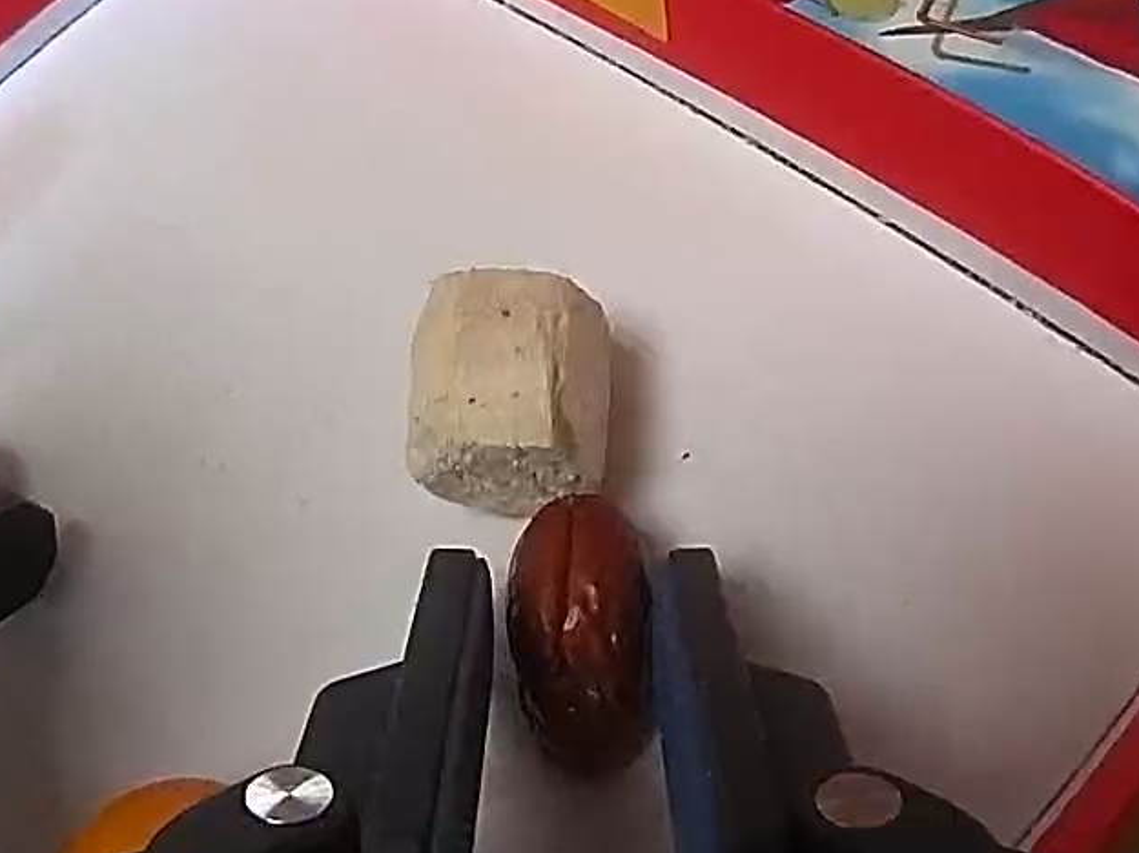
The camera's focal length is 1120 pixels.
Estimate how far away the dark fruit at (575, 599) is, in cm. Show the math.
Physical size ~ 3.2 cm
Edge pixels: (571, 496), (584, 773)
Apparent size = sqrt((584 - 571)**2 + (773 - 496)**2) = 277 px
Depth = focal length * physical size / apparent size = 1120 * 3.2 / 277 = 12.9 cm
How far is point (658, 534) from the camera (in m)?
0.136
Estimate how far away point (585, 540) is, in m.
0.122
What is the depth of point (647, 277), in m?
0.159
